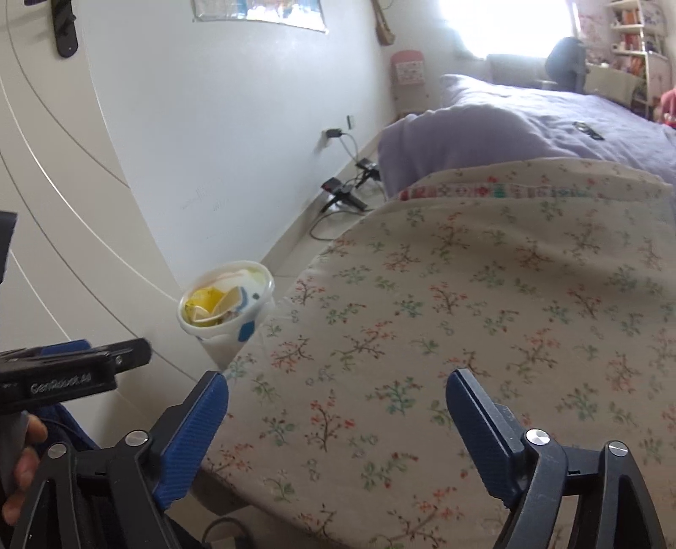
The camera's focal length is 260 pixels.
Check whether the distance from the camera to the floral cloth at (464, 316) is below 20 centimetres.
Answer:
no
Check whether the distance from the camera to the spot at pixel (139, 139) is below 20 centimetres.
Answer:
no
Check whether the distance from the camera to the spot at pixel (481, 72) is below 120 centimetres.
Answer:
no
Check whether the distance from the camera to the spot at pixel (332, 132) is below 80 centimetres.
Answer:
no
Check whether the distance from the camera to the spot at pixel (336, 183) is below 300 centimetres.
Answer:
yes
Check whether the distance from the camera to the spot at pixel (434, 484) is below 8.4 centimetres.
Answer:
no
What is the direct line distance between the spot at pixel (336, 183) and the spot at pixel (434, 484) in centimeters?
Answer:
around 138 centimetres
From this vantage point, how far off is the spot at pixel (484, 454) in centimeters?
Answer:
around 7 centimetres
